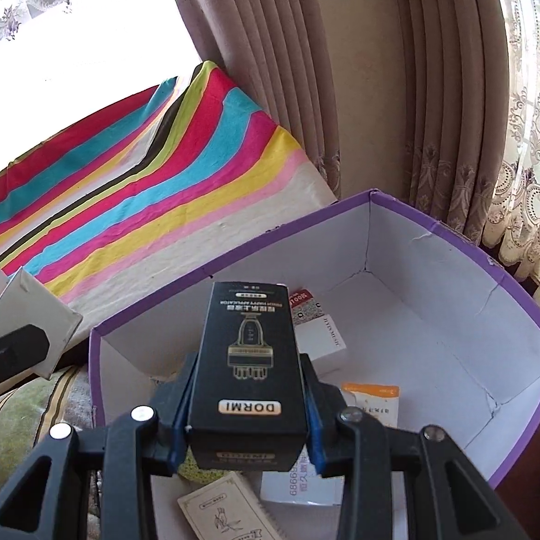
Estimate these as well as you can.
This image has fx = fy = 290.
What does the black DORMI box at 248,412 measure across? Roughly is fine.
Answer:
37 millimeters
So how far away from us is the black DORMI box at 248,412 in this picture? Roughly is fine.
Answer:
82 millimeters
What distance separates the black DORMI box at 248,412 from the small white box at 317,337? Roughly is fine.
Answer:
177 millimeters
